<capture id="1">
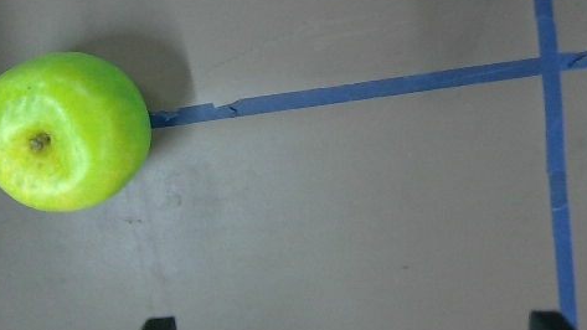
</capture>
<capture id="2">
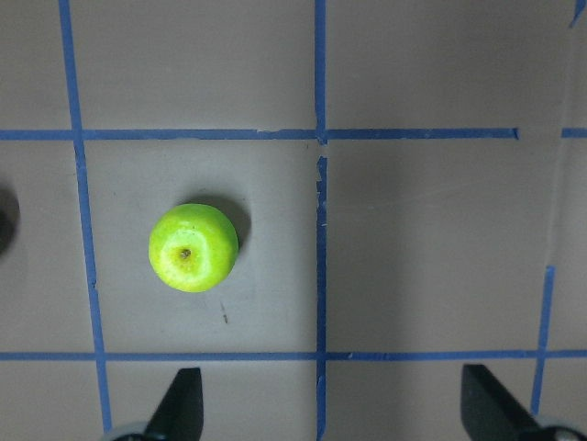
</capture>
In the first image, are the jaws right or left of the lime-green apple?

Right.

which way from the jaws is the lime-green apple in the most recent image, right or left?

Left.

